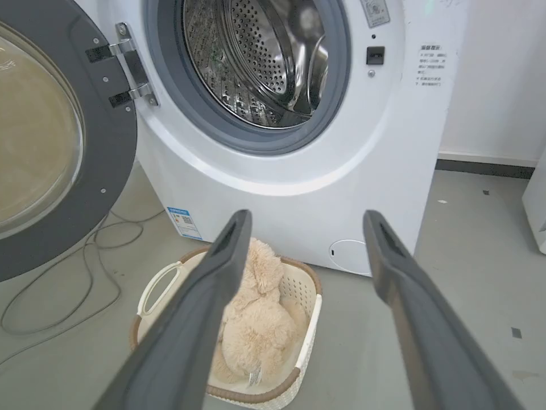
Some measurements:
(1) depth of pixel (386,170)
Solution: 16.5in
(2) Is the camera more than 14in away from pixel (58,221)?
Solution: Yes
(3) Work out whether pixel (90,61) or pixel (118,328) is the more distant one.
Solution: Pixel (118,328)
(4) Give the depth of pixel (293,67) relative to the camera.
Solution: 30.3in
(5) Farther one, pixel (21,55) or pixel (189,245)?
Solution: Pixel (189,245)
